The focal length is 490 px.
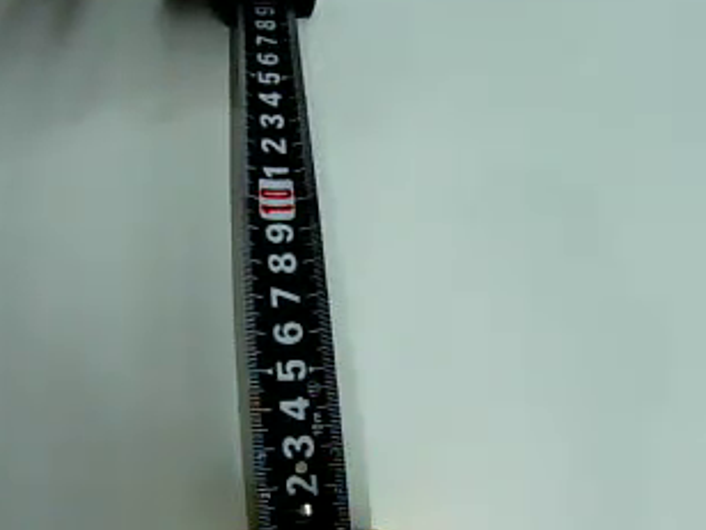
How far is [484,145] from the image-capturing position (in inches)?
6.35

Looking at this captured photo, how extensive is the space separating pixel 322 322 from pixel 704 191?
17.0 centimetres

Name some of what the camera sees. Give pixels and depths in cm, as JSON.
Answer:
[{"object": "numbered blade", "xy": [285, 306], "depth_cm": 12.1}]

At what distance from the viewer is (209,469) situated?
4.89 inches

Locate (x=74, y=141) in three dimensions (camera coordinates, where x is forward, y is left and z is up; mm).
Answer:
(155, 102, 48)

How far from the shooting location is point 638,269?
15.1 cm

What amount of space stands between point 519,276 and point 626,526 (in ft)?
0.30

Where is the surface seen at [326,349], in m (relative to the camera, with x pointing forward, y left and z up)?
(0.119, 0.006, -0.021)

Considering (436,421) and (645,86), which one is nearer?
(436,421)

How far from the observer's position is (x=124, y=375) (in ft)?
0.43

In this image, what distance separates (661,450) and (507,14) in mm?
181

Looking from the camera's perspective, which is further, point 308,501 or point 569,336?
point 569,336

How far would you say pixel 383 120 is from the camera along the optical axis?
0.531 ft

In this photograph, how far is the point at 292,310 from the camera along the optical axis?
0.396ft

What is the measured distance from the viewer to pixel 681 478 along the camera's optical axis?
129mm

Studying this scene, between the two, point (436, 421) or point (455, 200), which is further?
point (455, 200)

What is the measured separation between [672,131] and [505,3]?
0.09 m

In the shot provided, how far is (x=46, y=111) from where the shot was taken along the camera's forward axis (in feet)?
0.52
